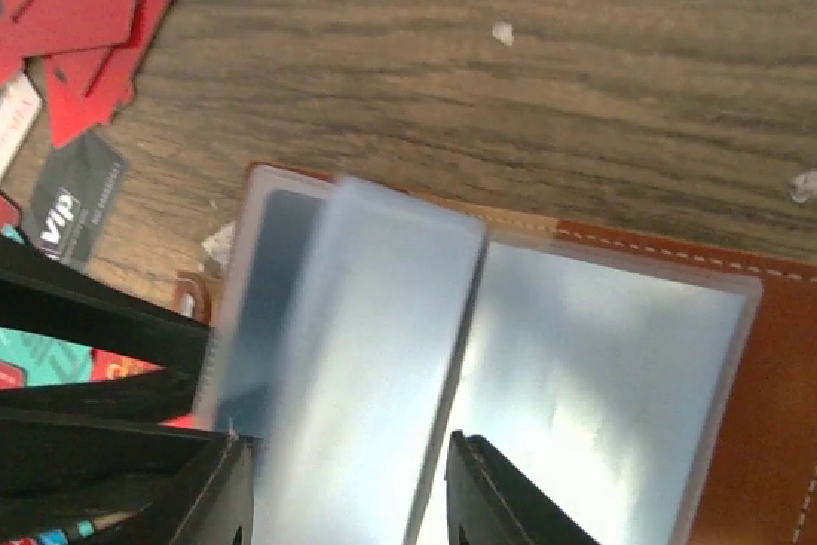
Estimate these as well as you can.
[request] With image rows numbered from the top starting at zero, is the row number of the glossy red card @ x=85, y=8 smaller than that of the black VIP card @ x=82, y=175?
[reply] Yes
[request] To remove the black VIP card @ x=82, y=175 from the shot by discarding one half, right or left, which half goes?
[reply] Left
